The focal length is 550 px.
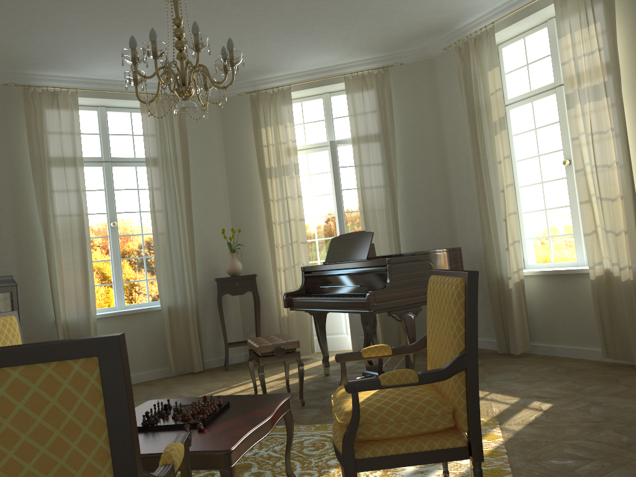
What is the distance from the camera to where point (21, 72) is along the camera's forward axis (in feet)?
19.8

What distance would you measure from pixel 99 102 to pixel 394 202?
12.4ft

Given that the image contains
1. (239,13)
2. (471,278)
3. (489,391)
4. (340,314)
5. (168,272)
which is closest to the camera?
(471,278)

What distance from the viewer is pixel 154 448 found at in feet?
7.55

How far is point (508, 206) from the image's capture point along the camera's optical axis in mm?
5645

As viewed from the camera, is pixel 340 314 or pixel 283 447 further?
pixel 340 314

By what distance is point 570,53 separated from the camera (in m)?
5.00

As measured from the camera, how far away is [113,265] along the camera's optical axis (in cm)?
674

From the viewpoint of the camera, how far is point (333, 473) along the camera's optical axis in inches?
122

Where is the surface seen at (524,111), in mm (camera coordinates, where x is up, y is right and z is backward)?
(1382, 2247, -5992)

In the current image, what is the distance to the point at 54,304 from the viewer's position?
5895mm

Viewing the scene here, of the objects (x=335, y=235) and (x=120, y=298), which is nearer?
(x=120, y=298)

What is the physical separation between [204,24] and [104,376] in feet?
15.8

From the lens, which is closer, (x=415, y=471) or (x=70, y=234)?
(x=415, y=471)

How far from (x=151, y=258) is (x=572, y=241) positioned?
4920 mm

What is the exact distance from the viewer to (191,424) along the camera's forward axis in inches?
101

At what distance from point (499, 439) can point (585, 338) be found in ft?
7.84

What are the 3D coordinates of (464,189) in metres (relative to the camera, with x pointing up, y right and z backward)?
(0.56, 1.70, -6.38)

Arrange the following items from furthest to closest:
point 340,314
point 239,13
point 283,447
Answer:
point 340,314 → point 239,13 → point 283,447

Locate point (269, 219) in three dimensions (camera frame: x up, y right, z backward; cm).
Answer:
(24, -61, -702)

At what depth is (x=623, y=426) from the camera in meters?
3.35

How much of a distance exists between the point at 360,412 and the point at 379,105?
16.4 ft

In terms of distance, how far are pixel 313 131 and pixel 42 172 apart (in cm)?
332
